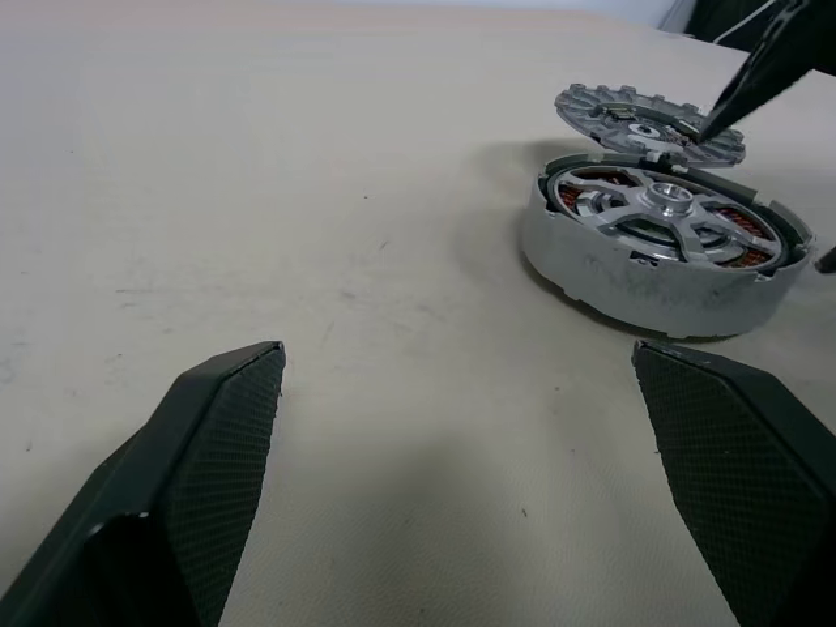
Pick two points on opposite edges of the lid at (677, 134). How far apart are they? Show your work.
Actual size: about 9.0 cm
Edges: (557, 99), (744, 154)
Size in the image = sqrt((744 - 557)^2 + (154 - 99)^2) = 195 px
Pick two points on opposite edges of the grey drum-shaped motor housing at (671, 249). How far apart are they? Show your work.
Actual size: about 9.2 cm
Edges: (530, 202), (787, 288)
Size in the image = sqrt((787 - 530)^2 + (288 - 202)^2) = 271 px
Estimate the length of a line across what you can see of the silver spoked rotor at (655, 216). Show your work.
Actual size: about 8.6 cm
Edges: (550, 196), (783, 242)
Size in the image = sqrt((783 - 550)^2 + (242 - 196)^2) = 237 px
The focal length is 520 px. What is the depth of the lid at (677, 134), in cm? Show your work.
Distance = focal length * actual size / size in the image = 520 * 9.0 / 195 = 24.0 cm
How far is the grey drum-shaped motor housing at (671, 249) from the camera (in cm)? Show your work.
Distance = focal length * actual size / size in the image = 520 * 9.2 / 271 = 17.7 cm
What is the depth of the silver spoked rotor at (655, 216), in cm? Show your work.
Distance = focal length * actual size / size in the image = 520 * 8.6 / 237 = 18.9 cm
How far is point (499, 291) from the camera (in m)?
0.19
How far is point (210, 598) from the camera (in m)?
0.07
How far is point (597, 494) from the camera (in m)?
0.12
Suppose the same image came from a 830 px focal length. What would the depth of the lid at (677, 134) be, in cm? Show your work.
Distance = focal length * actual size / size in the image = 830 * 9.0 / 195 = 38.3 cm
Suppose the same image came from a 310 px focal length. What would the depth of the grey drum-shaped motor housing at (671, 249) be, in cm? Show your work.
Distance = focal length * actual size / size in the image = 310 * 9.2 / 271 = 10.5 cm
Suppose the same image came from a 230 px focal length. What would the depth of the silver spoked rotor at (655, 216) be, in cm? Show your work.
Distance = focal length * actual size / size in the image = 230 * 8.6 / 237 = 8.3 cm
